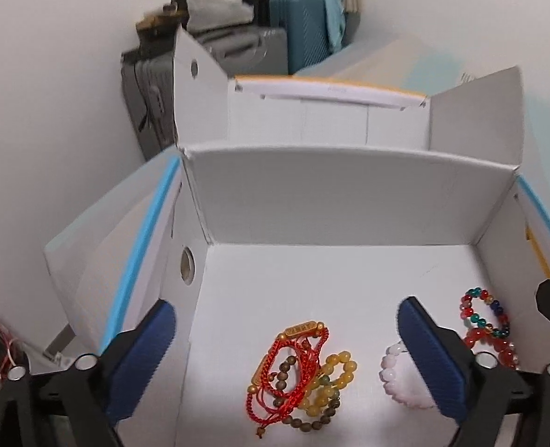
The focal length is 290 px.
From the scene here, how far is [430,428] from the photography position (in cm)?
16.9

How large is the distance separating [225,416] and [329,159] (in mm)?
230

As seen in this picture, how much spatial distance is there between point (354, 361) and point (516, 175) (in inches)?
9.81

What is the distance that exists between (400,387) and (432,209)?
176mm

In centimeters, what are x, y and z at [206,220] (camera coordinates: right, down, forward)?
(-7.0, -0.3, 28.6)

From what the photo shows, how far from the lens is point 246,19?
654 millimetres

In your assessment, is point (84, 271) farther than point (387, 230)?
Yes

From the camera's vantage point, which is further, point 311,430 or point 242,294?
point 242,294

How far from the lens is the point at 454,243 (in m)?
0.297

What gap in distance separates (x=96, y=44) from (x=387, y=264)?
32.33 inches

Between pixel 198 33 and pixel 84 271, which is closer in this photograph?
pixel 84 271

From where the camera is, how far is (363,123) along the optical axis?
0.432 meters

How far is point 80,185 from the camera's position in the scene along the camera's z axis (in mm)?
674

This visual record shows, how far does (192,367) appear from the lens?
0.726 ft

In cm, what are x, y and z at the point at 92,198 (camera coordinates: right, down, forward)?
(-53.9, -7.4, 72.1)

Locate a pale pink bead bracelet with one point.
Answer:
(404, 382)

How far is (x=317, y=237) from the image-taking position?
29.9 centimetres

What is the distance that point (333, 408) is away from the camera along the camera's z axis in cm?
19.0
